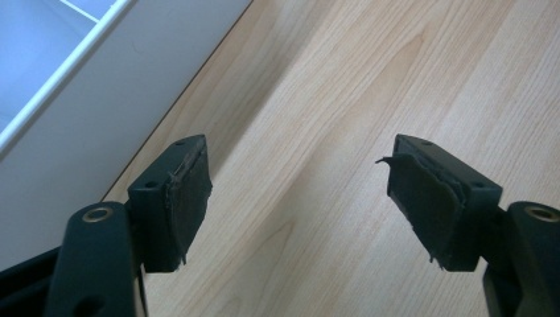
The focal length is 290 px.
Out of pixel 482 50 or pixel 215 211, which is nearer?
pixel 215 211

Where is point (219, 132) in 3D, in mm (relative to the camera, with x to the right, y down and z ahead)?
(-35, -15, 168)

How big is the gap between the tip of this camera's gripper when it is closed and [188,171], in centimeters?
4.2

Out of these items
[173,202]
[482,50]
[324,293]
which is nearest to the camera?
[173,202]

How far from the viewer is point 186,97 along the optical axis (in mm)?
172

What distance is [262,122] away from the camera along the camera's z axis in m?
0.170

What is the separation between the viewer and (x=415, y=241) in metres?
0.157

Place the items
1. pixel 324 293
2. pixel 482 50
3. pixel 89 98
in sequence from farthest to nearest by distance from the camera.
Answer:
pixel 482 50 → pixel 324 293 → pixel 89 98

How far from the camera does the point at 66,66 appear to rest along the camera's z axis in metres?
0.088

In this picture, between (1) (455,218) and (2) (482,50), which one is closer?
(1) (455,218)

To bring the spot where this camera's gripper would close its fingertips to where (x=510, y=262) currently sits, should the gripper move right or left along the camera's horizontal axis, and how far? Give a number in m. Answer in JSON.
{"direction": "right", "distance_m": 0.045}

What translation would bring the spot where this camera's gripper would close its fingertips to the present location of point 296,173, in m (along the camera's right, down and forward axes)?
(0.005, 0.013, 0.056)

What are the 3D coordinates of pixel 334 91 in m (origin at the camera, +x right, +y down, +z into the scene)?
(0.033, -0.041, 0.174)

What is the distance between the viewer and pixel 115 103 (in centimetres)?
11.7

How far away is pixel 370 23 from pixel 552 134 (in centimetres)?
12.8

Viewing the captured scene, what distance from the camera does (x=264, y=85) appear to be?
174mm

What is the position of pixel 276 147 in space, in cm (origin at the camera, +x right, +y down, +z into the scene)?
(-0.2, -0.7, 16.7)

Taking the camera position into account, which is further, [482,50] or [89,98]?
[482,50]

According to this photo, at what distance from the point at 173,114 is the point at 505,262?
6.41 inches

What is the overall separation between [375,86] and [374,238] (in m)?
0.090

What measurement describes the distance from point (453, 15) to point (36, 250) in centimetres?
25.8

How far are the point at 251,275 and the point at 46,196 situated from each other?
3.89 inches

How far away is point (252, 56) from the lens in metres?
0.178

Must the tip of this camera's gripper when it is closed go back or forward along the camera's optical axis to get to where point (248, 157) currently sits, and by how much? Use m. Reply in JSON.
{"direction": "forward", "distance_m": 0.058}

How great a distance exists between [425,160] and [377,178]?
81 millimetres

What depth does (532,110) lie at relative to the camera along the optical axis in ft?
0.567

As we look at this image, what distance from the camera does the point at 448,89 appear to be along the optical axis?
0.574 ft
